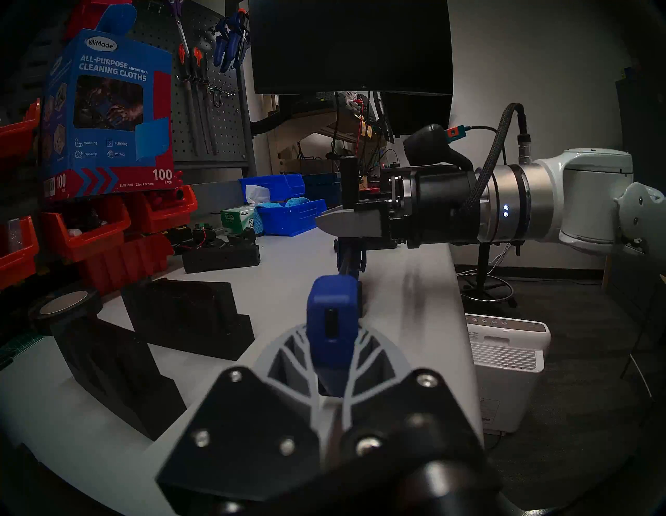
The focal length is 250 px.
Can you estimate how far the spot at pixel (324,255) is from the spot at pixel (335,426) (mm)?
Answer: 350 millimetres
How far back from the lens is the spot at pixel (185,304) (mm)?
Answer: 200 millimetres
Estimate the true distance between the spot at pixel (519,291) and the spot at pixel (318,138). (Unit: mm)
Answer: 1960 millimetres
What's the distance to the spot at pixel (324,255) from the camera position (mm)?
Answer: 468 millimetres
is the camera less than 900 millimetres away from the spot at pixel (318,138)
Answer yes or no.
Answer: no
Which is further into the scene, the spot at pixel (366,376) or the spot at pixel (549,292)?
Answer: the spot at pixel (549,292)
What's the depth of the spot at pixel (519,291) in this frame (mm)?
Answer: 1907 millimetres
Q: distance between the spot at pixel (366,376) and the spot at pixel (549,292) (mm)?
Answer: 2461 millimetres
